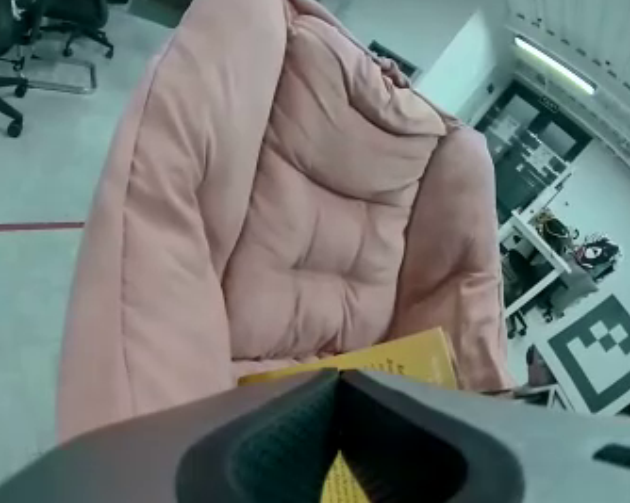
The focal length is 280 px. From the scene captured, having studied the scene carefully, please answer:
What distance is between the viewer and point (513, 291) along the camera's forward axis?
2.244 m

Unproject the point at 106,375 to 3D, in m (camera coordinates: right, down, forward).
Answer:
(-0.119, 0.072, 0.139)

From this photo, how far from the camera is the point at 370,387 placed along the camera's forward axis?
93mm

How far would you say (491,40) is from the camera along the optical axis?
2881 millimetres

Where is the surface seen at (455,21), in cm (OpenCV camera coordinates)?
(166.1, -276.9, 257.5)

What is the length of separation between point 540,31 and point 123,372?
478.2cm

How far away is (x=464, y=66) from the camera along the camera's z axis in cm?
309.5

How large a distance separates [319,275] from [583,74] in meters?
4.223

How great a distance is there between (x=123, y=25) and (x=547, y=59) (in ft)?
15.315

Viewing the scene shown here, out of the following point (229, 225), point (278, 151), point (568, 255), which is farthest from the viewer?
point (568, 255)

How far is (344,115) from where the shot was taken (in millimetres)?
390

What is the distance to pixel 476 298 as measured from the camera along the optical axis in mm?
476

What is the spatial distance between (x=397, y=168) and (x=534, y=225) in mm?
1987

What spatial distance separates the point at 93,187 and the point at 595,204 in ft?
19.120

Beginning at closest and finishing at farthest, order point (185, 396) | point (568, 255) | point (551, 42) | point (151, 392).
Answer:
point (151, 392) < point (185, 396) < point (568, 255) < point (551, 42)

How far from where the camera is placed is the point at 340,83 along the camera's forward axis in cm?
36.5

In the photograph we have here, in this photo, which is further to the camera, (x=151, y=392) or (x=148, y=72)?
(x=148, y=72)

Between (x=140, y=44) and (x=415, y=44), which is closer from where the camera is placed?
(x=140, y=44)

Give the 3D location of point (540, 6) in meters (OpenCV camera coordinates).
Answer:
(2.608, -2.862, 2.057)

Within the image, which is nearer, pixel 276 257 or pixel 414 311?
pixel 276 257

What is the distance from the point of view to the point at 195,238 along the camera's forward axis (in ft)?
0.727

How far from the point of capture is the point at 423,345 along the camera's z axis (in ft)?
0.715

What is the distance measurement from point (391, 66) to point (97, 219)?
0.502m
